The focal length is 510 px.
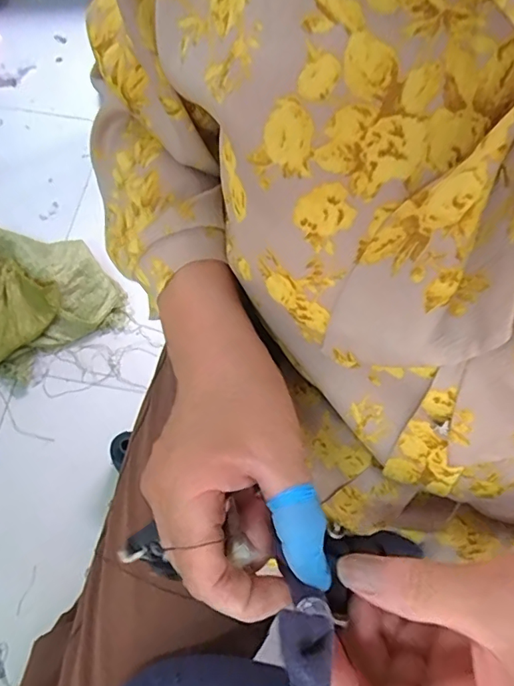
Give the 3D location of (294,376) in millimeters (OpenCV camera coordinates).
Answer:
(21, 21, 311)

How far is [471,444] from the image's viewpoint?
0.20 metres

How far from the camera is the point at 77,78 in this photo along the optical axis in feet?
4.06

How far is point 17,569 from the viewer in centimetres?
74.0

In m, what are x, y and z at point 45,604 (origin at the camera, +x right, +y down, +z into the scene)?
(-0.322, 0.398, 0.733)

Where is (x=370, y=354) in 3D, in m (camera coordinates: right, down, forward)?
(0.045, 0.006, 0.211)

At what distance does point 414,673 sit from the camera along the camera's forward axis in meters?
0.23

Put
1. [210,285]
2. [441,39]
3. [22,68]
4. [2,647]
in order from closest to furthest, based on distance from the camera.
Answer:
[441,39]
[210,285]
[2,647]
[22,68]

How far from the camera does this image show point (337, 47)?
0.18 meters

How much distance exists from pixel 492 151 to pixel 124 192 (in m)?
0.22

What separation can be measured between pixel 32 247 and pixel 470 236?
912mm

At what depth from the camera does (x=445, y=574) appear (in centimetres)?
20.1

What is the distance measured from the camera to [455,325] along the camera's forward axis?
0.639 feet

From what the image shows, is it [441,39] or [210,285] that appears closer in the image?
[441,39]

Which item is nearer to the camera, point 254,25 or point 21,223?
point 254,25

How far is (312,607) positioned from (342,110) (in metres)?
0.19

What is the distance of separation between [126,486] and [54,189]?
0.89 m

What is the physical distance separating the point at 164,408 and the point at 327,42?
26.8cm

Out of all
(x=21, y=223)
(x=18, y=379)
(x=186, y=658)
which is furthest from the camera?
(x=21, y=223)

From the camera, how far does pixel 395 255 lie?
0.629 feet

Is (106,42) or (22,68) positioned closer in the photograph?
(106,42)

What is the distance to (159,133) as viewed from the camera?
29.8 centimetres

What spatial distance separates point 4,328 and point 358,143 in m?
0.82
